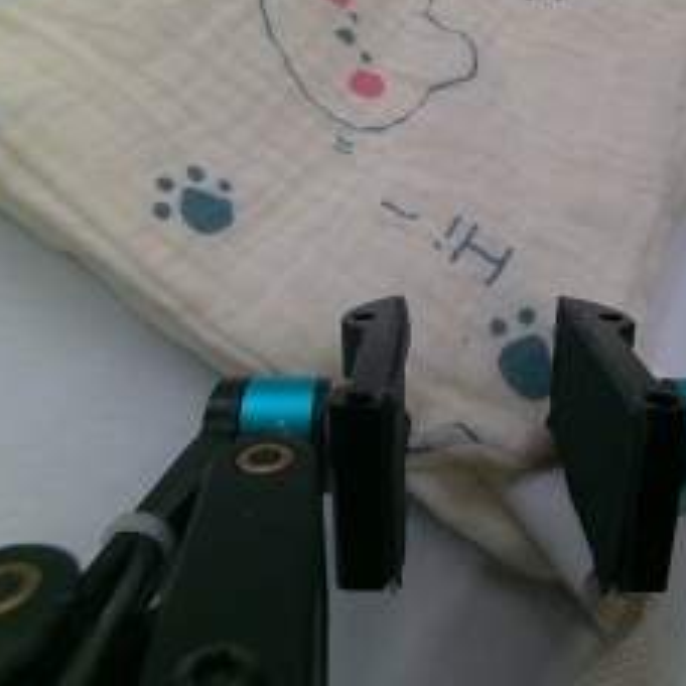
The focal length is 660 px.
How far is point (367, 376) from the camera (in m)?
0.075
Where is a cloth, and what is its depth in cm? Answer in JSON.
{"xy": [303, 137], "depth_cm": 13.4}
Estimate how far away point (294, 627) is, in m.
0.049
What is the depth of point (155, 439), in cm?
10.4
